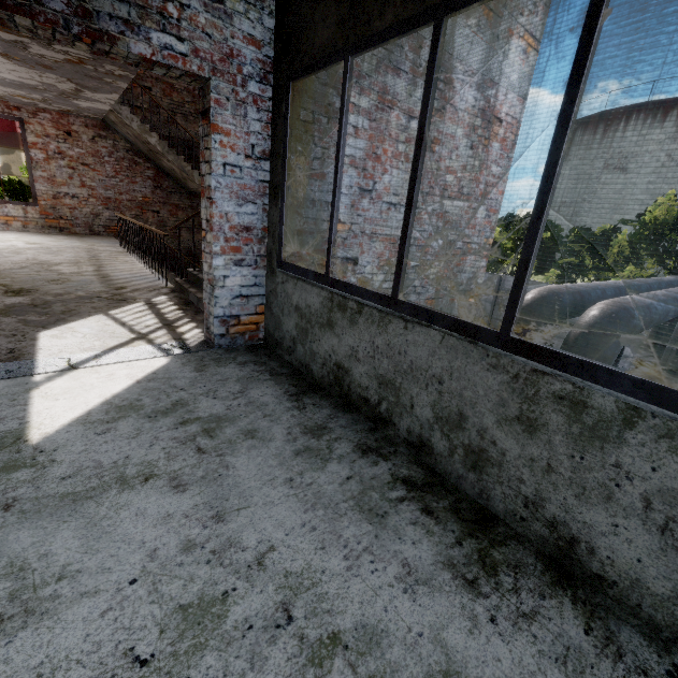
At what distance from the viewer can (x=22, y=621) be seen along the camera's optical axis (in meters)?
1.11

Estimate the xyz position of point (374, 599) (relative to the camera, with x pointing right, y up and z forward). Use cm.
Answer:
(13, -97, 129)

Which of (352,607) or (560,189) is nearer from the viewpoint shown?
(352,607)

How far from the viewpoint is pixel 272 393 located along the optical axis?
2.65 meters

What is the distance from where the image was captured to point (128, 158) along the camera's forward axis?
10584 millimetres

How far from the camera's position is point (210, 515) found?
1.56 m

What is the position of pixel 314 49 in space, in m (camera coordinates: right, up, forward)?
(-0.17, 2.02, 2.40)

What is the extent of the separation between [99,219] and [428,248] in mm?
10741

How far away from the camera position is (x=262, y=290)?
3441 millimetres

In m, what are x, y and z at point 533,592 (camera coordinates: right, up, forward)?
(0.78, -1.02, 1.38)

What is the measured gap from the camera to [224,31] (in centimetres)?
256

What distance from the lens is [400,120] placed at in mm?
3786

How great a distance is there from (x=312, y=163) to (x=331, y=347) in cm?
188

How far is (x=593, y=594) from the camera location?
1396 millimetres

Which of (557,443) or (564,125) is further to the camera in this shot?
(557,443)

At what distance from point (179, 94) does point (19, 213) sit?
19.2 ft

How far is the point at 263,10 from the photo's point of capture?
105 inches

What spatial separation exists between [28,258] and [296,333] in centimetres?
647

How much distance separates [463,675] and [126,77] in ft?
27.8

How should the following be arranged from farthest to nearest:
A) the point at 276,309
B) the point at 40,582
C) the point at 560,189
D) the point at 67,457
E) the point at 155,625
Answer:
the point at 560,189
the point at 276,309
the point at 67,457
the point at 40,582
the point at 155,625

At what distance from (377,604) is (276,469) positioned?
83 cm

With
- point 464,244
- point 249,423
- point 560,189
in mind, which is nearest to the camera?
point 249,423

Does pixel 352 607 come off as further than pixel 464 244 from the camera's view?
No
